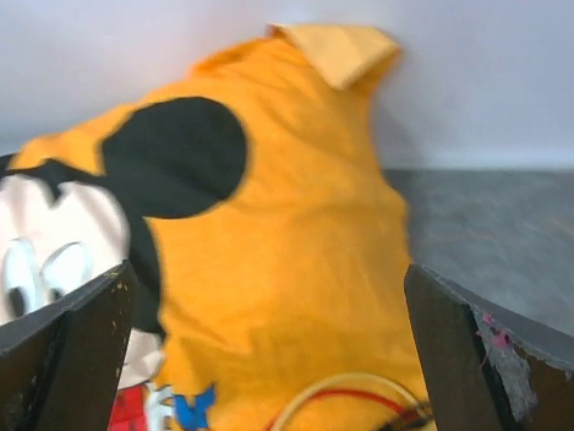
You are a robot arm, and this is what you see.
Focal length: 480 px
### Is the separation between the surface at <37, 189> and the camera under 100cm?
Yes

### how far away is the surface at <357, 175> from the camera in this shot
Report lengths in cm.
It's 44.8cm away.

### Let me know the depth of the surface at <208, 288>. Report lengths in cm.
Roughly 39.2cm from the viewpoint.

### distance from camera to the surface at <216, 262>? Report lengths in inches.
Somewhere near 15.5in.

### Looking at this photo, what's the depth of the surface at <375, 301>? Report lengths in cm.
Roughly 40.9cm from the viewpoint.

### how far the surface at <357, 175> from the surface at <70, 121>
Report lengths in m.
The distance is about 0.454m.

